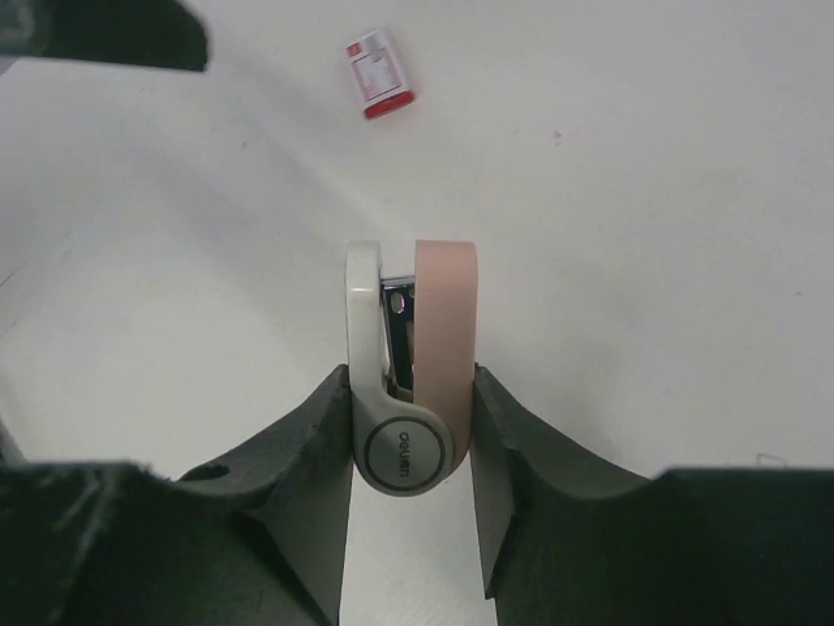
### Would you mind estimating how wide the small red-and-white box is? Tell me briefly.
A grasp on the small red-and-white box requires a jaw opening of about 3.6 cm.

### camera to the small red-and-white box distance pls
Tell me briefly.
The depth of the small red-and-white box is 37.1 cm.

